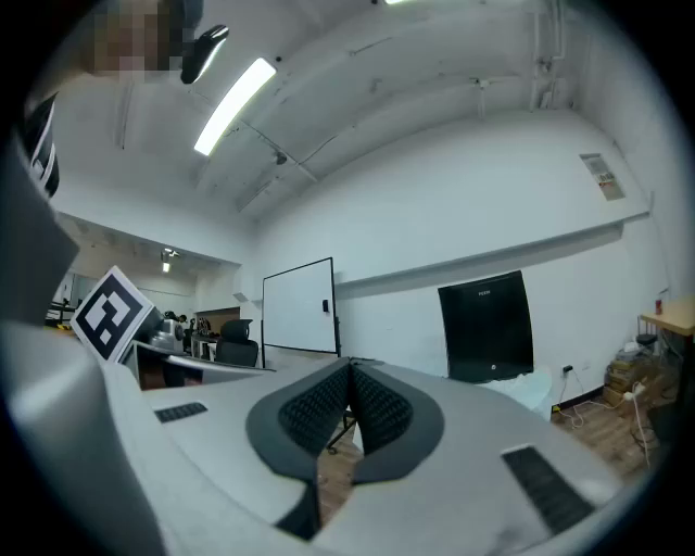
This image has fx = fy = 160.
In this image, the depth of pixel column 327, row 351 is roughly 1.4 meters.
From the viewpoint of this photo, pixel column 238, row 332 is 1.0 meters away.
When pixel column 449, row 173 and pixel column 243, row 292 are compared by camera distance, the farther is pixel column 243, row 292.
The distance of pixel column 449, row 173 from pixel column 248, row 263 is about 3.3 meters.
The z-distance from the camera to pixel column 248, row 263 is 2.8 meters.
